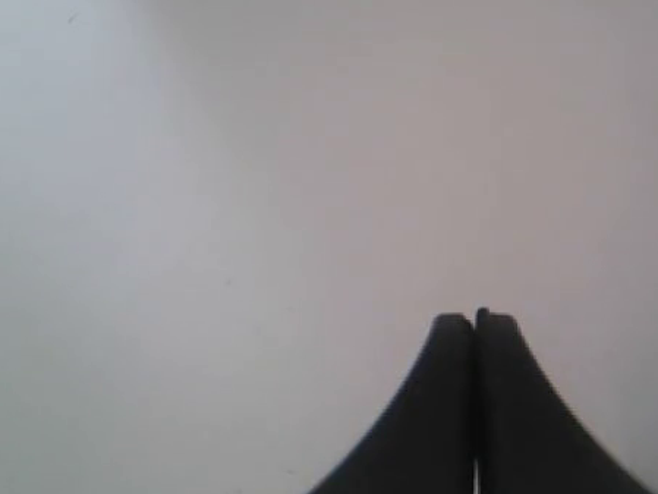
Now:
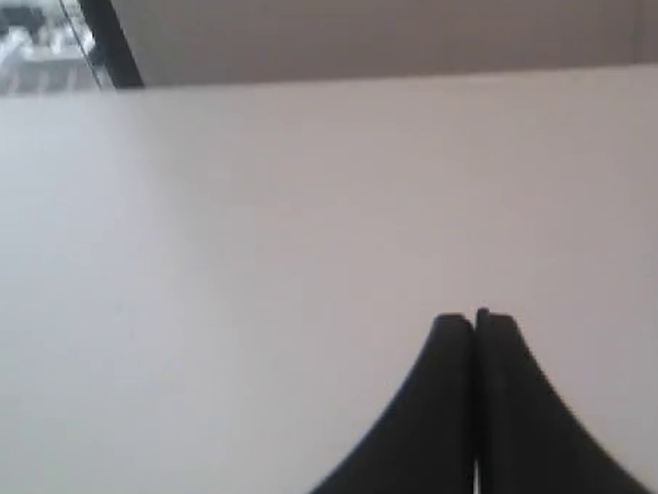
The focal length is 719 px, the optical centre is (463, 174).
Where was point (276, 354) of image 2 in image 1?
[247, 46]
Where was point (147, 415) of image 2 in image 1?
[103, 107]
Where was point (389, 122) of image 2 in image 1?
out of view
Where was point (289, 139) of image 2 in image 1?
out of view
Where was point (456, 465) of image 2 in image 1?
on the gripper
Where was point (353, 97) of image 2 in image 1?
out of view
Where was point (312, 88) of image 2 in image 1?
out of view
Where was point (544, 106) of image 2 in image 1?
out of view
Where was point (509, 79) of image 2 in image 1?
out of view
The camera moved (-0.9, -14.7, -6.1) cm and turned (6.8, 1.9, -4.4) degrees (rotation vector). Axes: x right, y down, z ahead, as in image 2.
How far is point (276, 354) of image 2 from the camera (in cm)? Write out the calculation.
Match in image 1: (247, 46)
Lens distortion: small
Without the rotation = (247, 46) rotated by (-6.8, -1.9, 4.4) degrees = (231, 115)
Disparity in y = 115 − 354 = -239 px
Pixels from centre = 115 − 174 = -59 px
Depth = (focal length × move down − pixels from centre × move ahead) / disparity = (719 × (-14.7) − (-59) × (-6.1)) / (-239) = (-10569.3 − 359.9) / (-239) = -10929.2 / (-239) = 45.7 cm
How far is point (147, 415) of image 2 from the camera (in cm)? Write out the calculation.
Match in image 1: (103, 107)
Lens distortion: small
Without the rotation = (103, 107) rotated by (-6.8, -1.9, 4.4) degrees = (78, 163)
Disparity in y = 163 − 415 = -252 px
Pixels from centre = 163 − 174 = -11 px
Depth = (focal length × move down − pixels from centre × move ahead) / disparity = (719 × (-14.7) − (-11) × (-6.1)) / (-252) = (-10569.3 − 67.1) / (-252) = -10636.4 / (-252) = 42.2 cm
